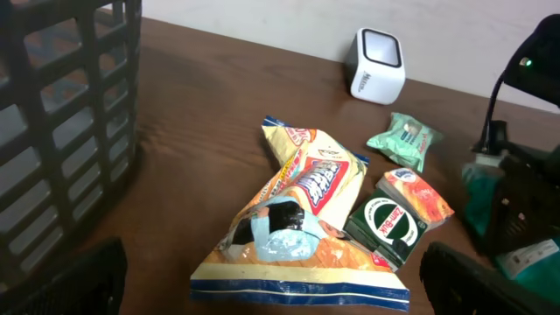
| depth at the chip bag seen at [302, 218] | 0.190 metres |
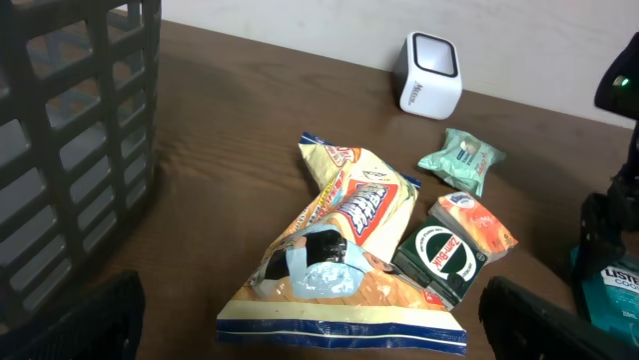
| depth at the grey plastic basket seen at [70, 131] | 0.134 metres |
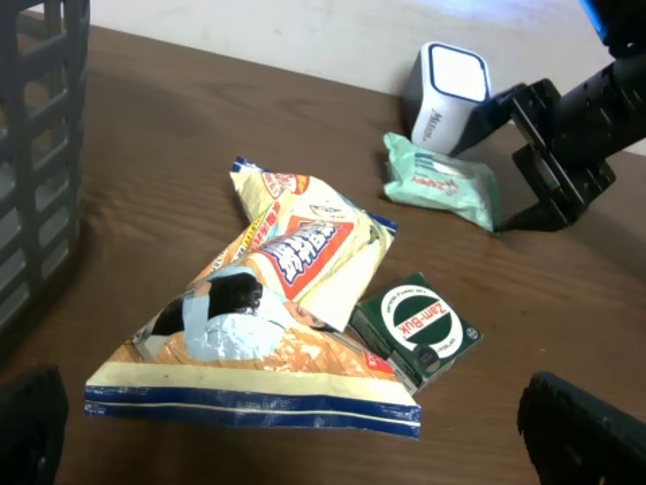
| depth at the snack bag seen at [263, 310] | 0.177 metres |
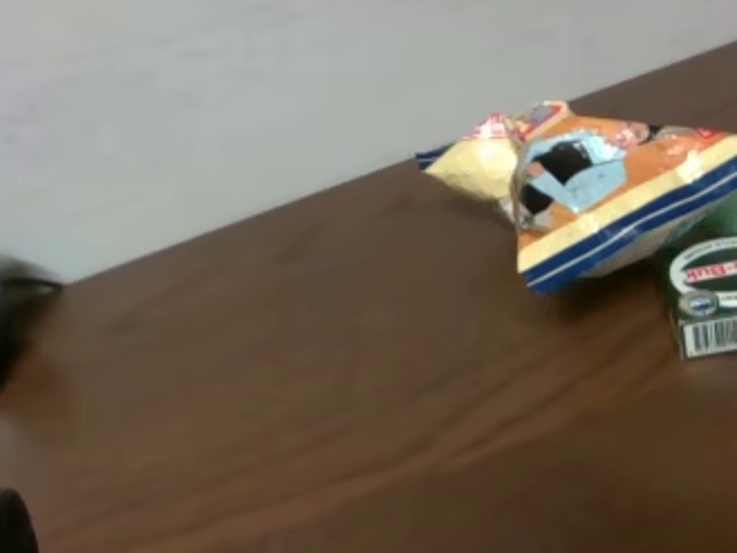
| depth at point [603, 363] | 0.349 metres |
